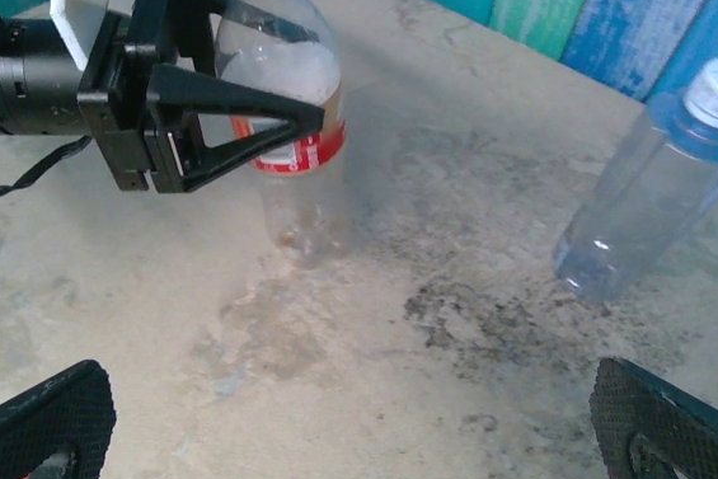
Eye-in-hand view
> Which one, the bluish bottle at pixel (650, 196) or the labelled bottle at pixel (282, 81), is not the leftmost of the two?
the bluish bottle
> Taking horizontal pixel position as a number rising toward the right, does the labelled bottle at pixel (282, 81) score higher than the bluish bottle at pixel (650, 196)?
no
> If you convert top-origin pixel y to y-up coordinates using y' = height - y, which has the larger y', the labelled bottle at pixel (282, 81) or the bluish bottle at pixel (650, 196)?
the labelled bottle
